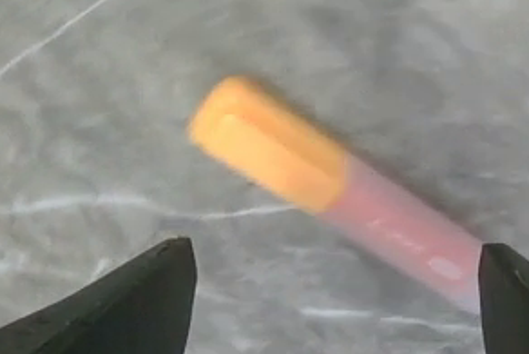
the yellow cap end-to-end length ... 4.6 centimeters
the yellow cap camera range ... 19.8 centimeters
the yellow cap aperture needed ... 2.2 centimeters
